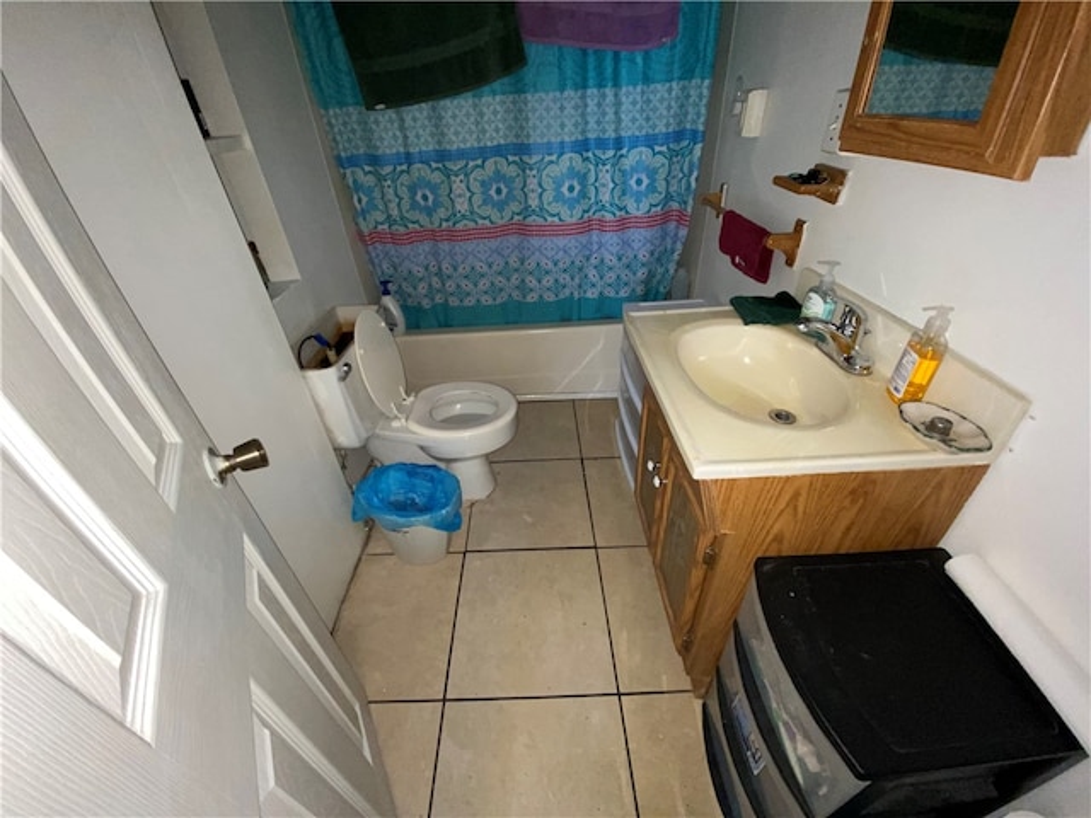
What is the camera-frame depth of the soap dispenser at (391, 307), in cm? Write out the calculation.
Edges: (380, 281), (402, 335)
Real span parallel to the image plane ≈ 27.3 cm
Span in the image = √((402 − 380)² + (335 − 281)²) = 58 px
Focal length ≈ 460 px
Depth = focal length × real span ÷ span in the image = 460 × 27.3 ÷ 58 = 216.5 cm
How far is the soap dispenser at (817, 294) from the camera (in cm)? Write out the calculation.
Edges: (822, 259), (818, 320)
Real span parallel to the image plane ≈ 15.9 cm
Span in the image = √((822 − 818)² + (320 − 259)²) = 61 px
Depth = focal length × real span ÷ span in the image = 460 × 15.9 ÷ 61 = 119.9 cm
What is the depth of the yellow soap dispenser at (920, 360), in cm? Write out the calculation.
Edges: (946, 306), (898, 404)
Real span parallel to the image plane ≈ 22.2 cm
Span in the image = √((946 − 898)² + (404 − 306)²) = 109 px
Depth = focal length × real span ÷ span in the image = 460 × 22.2 ÷ 109 = 93.7 cm
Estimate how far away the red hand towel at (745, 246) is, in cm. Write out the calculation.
Edges: (725, 211), (765, 284)
Real span parallel to the image plane ≈ 28.3 cm
Span in the image = √((765 − 725)² + (284 − 211)²) = 83 px
Depth = focal length × real span ÷ span in the image = 460 × 28.3 ÷ 83 = 156.8 cm
